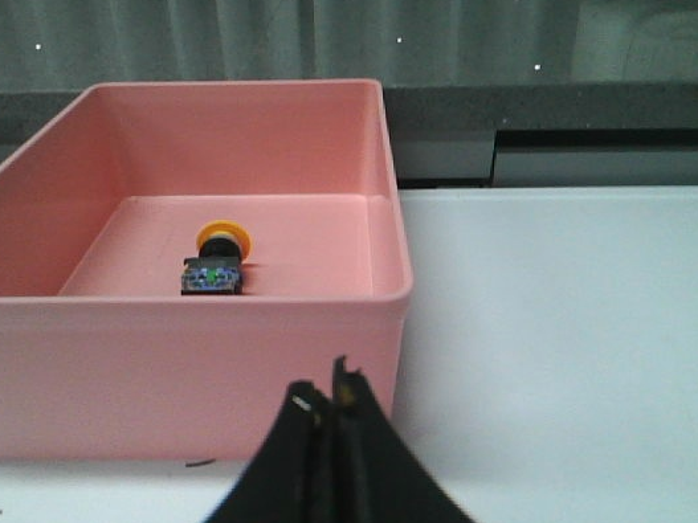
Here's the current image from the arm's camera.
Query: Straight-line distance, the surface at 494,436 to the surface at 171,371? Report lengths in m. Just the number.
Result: 0.169
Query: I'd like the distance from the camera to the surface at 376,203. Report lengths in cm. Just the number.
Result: 46.1
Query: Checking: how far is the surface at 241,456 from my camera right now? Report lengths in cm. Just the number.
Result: 32.4
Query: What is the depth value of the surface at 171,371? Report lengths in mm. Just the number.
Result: 291
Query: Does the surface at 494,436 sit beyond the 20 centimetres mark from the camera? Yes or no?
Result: Yes.
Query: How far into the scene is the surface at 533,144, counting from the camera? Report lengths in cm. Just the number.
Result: 59.6
